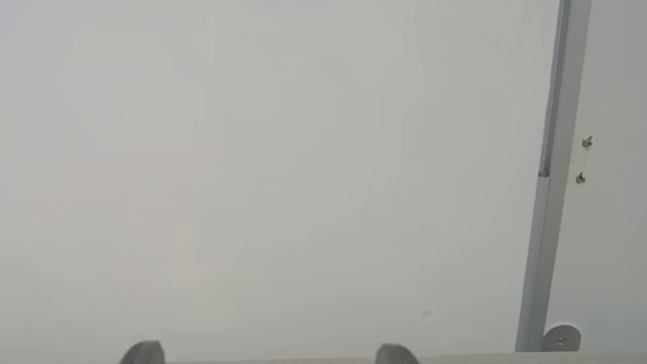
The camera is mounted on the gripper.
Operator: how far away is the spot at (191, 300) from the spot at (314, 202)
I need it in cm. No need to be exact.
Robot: 17 cm
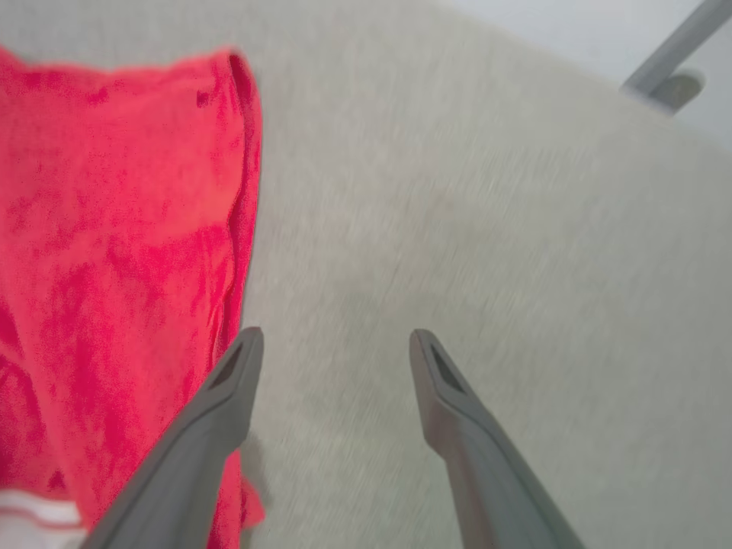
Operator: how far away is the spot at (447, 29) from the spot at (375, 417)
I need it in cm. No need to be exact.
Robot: 27 cm
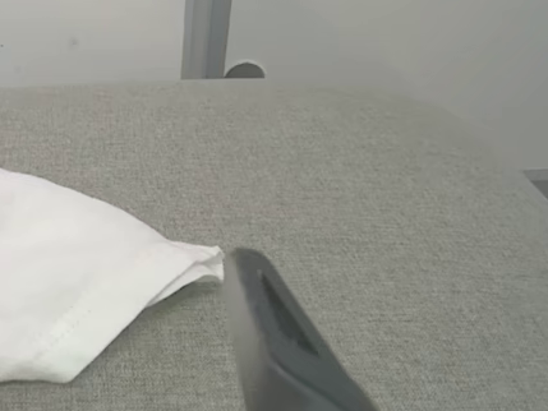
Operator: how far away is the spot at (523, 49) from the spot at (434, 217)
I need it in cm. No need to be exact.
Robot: 50 cm
